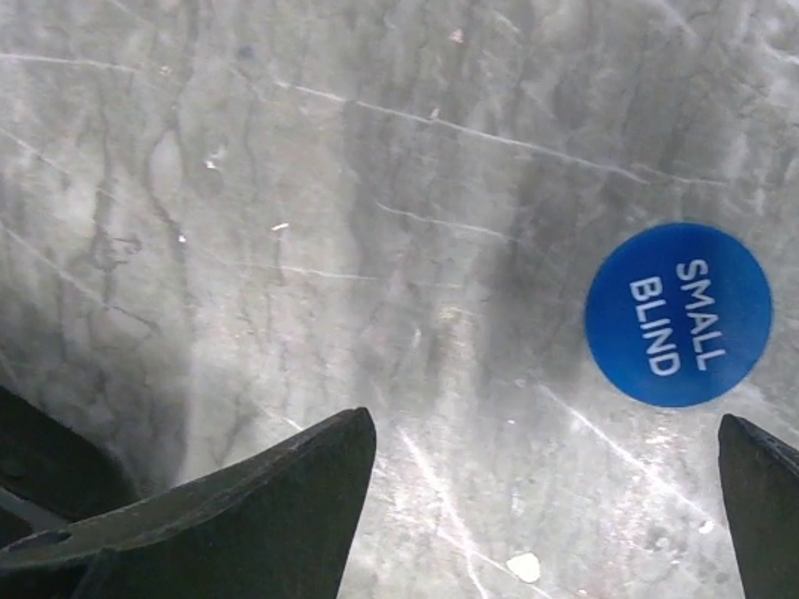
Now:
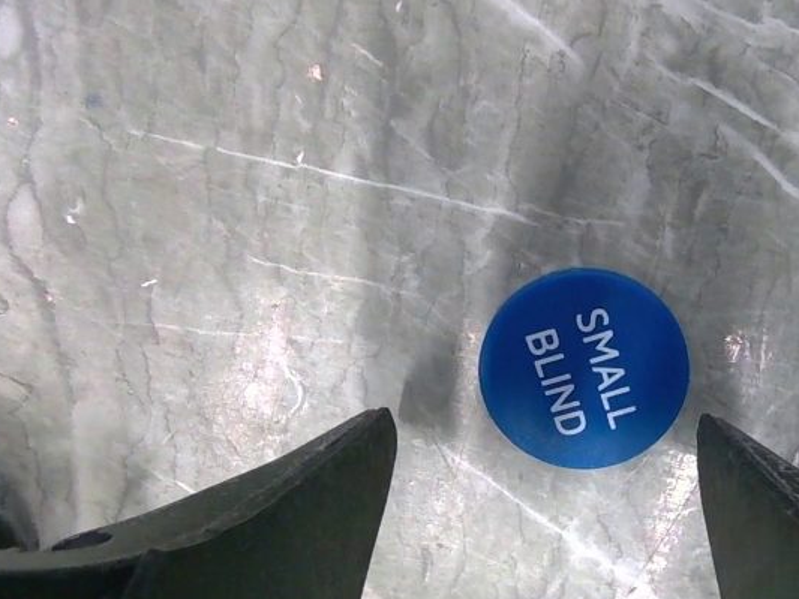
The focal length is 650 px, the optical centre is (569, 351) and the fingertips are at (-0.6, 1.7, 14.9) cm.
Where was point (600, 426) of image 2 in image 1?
[690, 367]
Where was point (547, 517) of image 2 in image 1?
[633, 454]
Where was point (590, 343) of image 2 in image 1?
[688, 290]
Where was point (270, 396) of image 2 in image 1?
[385, 337]
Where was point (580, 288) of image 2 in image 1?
[681, 240]
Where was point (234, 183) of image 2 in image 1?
[370, 135]
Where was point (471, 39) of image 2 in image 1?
[600, 12]
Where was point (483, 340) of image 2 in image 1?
[590, 287]
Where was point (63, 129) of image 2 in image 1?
[213, 79]
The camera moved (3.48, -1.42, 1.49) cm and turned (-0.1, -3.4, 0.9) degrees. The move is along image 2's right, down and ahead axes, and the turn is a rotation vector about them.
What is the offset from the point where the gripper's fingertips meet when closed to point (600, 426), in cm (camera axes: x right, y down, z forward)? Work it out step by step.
In image 1: (690, 367)
Lens distortion: small
With the camera's turn undone = (690, 367) rotated by (0.1, 3.4, -0.9) degrees = (731, 364)
Parallax in x = 731 − 600 = 131 px
Pixels from centre = 731 − 569 = 162 px
Depth = (focal length × move right − pixels from centre × move ahead) ÷ parallax = (650 × 3.48 − 162 × 1.49) ÷ 131 = (2262 − 241.38) ÷ 131 = 2020.62 ÷ 131 = 15.4 cm
Right of the camera = (x − centre x) × depth ÷ focal length = (600 − 569) × 15.4 ÷ 650 = 0.7 cm
Down from the camera = (y − centre y) × depth ÷ focal length = (426 − 351) × 15.4 ÷ 650 = 1.8 cm
Offset = (right, down, depth) − fingertips = (0.7, 1.8, 15.4) − (-0.6, 1.7, 14.9) = (1.3, 0.1, 0.5) cm
Between the fingers? yes
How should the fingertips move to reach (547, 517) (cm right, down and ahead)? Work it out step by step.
In image 1: (633, 454)
Lens distortion: small
With the camera's turn undone = (633, 454) rotated by (0.1, 3.4, -0.9) degrees = (674, 452)
Parallax in x = 674 − 547 = 127 px
Pixels from centre = 674 − 569 = 105 px
Depth = (focal length × move right − pixels from centre × move ahead) ÷ parallax = (650 × 3.48 − 105 × 1.49) ÷ 127 = (2262 − 156.45) ÷ 127 = 2105.55 ÷ 127 = 16.6 cm
Right of the camera = (x − centre x) × depth ÷ focal length = (547 − 569) × 16.6 ÷ 650 = -0.6 cm
Down from the camera = (y − centre y) × depth ÷ focal length = (517 − 351) × 16.6 ÷ 650 = 4.2 cm
Offset = (right, down, depth) − fingertips = (-0.6, 4.2, 16.6) − (-0.6, 1.7, 14.9) = (0.0, 2.5, 1.7) cm
Between the fingers? no
